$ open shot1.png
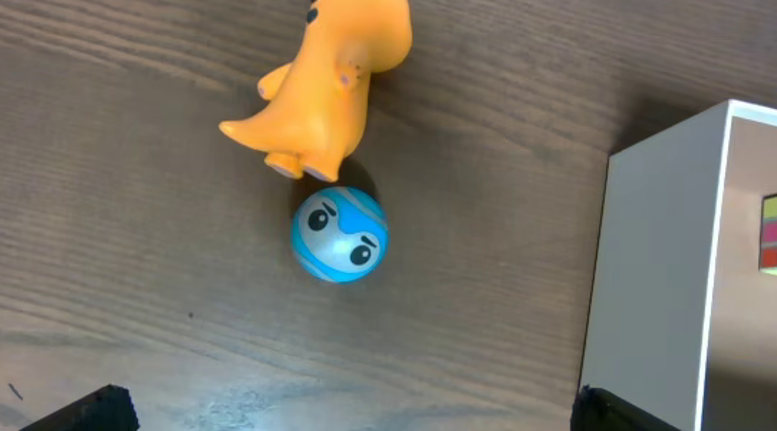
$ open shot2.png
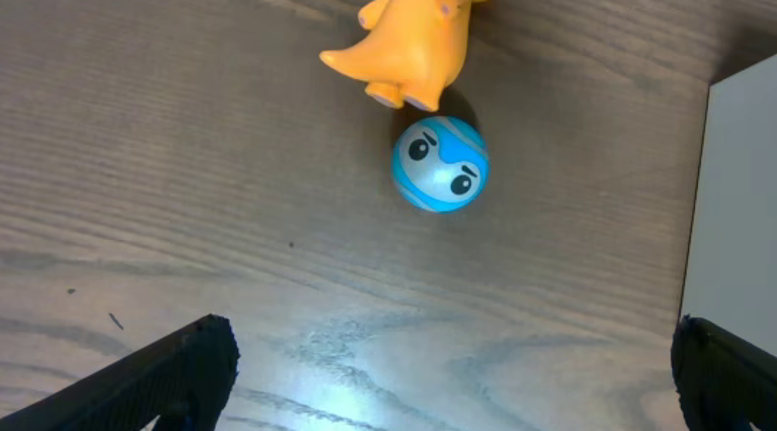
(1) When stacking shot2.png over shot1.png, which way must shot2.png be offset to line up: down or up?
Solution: down
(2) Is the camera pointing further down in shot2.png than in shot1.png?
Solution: yes
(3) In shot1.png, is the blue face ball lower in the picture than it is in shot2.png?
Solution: yes
